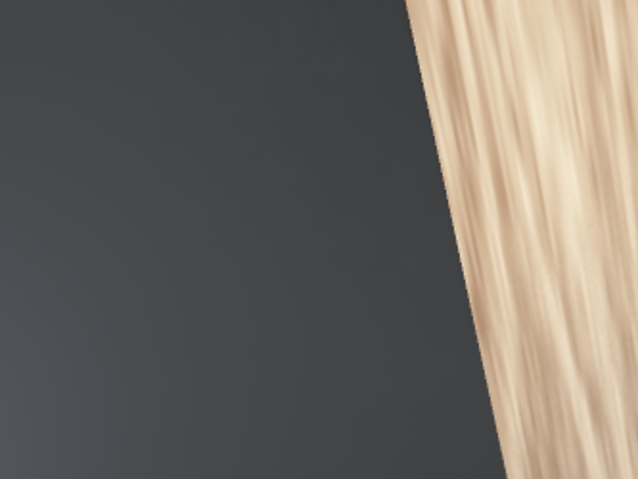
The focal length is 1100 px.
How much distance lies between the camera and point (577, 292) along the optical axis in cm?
17.3

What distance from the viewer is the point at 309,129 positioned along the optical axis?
6.63 inches

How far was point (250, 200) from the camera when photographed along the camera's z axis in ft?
0.57

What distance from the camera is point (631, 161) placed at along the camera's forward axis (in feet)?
0.53

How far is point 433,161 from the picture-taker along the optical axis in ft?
0.55

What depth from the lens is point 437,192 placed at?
0.17 m

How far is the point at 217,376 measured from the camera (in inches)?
7.43

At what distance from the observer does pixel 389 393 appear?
0.609 feet

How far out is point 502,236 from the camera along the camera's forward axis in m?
0.17
